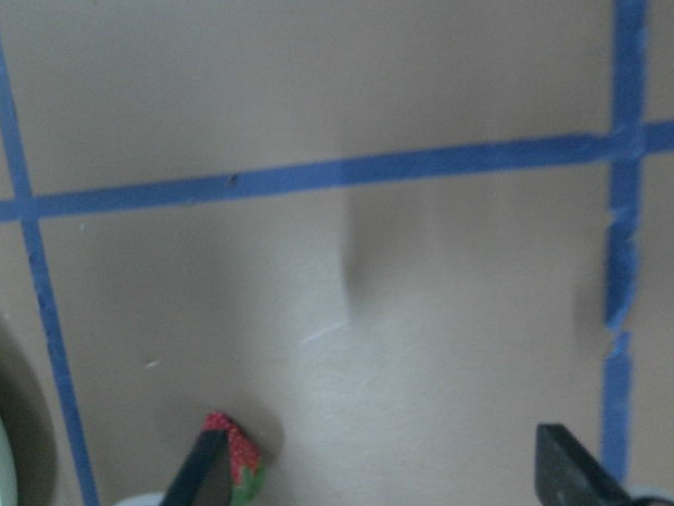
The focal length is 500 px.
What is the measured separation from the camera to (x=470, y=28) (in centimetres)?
16.5

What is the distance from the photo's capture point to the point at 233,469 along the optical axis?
196 mm

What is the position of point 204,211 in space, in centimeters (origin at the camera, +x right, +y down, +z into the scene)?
(-5.3, -1.7, 20.2)

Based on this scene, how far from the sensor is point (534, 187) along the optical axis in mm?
171

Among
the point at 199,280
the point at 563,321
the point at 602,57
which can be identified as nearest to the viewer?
the point at 602,57

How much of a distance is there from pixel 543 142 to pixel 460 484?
0.135m

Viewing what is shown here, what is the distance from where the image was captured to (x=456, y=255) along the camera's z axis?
7.16 inches

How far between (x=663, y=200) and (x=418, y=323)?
0.091 metres

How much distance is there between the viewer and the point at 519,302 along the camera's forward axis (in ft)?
0.591

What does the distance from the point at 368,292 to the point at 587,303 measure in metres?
0.078

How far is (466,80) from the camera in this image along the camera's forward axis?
0.169 metres

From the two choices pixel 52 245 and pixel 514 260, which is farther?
pixel 52 245

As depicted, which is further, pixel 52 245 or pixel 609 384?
pixel 52 245

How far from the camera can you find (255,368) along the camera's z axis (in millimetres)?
212

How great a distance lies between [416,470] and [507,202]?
11.3cm

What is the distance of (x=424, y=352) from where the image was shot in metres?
0.192

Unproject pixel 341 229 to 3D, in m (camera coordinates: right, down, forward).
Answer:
(0.002, -0.009, 0.190)

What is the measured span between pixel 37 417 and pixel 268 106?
0.191 meters

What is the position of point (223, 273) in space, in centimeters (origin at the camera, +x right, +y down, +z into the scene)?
(-4.7, 0.8, 20.6)

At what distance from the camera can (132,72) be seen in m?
0.197

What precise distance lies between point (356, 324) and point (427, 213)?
51 mm

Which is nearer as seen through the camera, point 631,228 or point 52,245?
point 631,228

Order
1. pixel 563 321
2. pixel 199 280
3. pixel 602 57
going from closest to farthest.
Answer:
pixel 602 57, pixel 563 321, pixel 199 280
